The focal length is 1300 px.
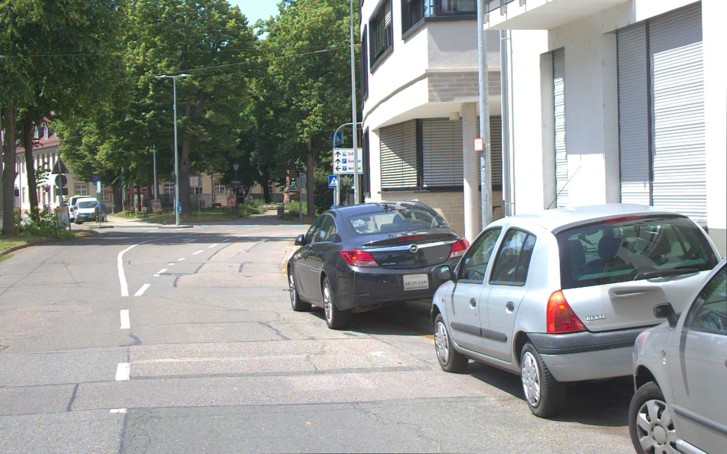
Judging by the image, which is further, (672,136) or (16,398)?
(672,136)

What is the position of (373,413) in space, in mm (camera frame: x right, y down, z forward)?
(89, 1430, 9752)

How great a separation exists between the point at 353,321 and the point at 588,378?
7.02 meters

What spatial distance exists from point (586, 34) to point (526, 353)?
862 cm

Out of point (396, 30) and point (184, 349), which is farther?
point (396, 30)

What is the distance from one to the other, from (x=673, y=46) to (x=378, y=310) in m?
4.56

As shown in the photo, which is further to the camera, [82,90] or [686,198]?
[82,90]

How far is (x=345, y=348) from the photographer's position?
45.8ft

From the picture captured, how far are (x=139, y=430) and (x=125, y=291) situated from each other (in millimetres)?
14303

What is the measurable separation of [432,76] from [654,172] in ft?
36.2

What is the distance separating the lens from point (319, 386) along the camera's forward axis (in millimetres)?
11086

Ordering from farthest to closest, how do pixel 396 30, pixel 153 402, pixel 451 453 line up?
pixel 396 30 > pixel 153 402 > pixel 451 453

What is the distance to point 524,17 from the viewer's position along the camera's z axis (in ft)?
55.0

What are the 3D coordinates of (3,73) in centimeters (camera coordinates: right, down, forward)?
(-1359, -561, 4932)

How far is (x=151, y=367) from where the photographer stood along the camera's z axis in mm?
12360

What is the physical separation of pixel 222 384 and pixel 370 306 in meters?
4.14

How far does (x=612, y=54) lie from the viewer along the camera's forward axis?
53.6ft

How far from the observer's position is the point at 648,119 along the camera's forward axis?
621 inches

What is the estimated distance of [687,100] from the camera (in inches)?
576

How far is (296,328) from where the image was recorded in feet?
53.2

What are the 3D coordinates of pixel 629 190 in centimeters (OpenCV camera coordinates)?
(338, -40, 1635)

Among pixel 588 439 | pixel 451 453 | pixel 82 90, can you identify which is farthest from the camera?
pixel 82 90

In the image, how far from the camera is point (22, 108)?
53.1 meters
